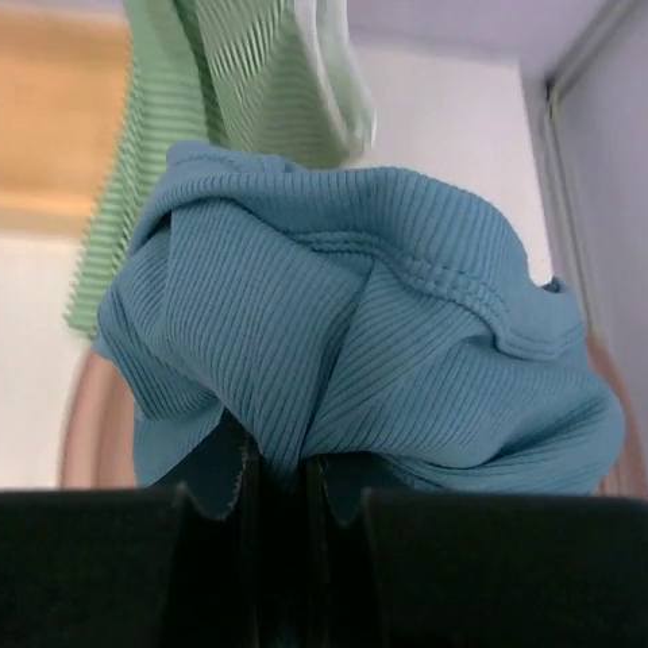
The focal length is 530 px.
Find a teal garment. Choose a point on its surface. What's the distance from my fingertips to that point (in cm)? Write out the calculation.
Where the fingertips would meet: at (283, 398), depth ≈ 14.9 cm
Teal garment: at (358, 309), depth ≈ 9.9 cm
Ahead = object depth - fingertip depth = 9.9 - 14.9 = -5.0 cm
Right of the fingertips ≈ 1.5 cm
Down from the fingertips ≈ -2.3 cm
Straight-line distance = √(ahead² + right² + down²) = √((-5.0)² + 1.5² + (-2.3)²) = 5.7 cm
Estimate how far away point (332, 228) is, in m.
0.113
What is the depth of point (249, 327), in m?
0.101
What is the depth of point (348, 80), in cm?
27.3
